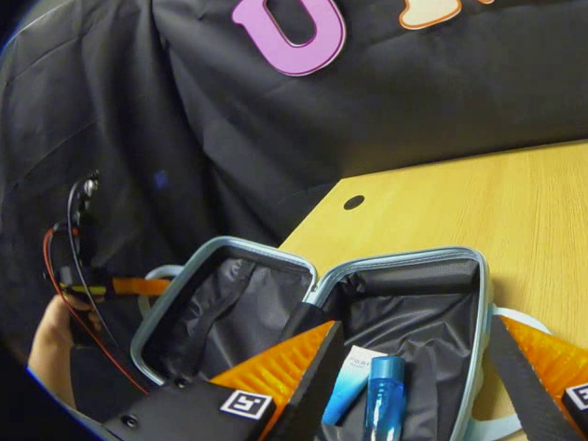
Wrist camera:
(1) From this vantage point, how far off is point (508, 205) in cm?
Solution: 39.9
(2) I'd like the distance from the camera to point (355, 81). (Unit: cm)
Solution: 58.5
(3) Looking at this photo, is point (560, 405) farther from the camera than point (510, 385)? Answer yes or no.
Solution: no
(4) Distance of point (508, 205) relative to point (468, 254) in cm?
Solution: 20.1
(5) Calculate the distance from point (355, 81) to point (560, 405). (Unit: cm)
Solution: 68.1
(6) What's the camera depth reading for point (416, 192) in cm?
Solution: 59.6
